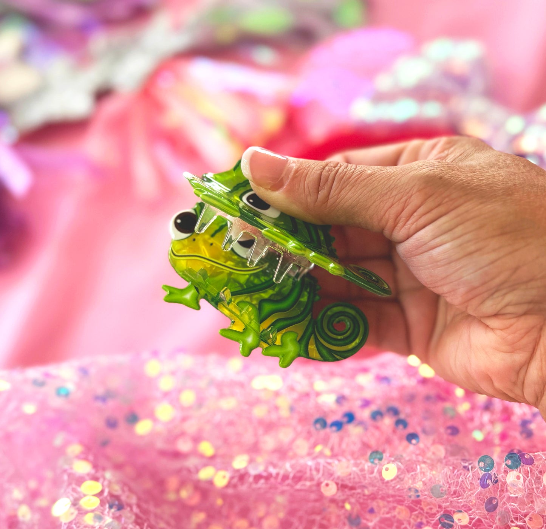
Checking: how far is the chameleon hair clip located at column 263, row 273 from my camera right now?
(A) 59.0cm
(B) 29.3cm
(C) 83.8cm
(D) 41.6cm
B

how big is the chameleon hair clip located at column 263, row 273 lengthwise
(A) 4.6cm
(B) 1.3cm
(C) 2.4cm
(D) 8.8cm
D

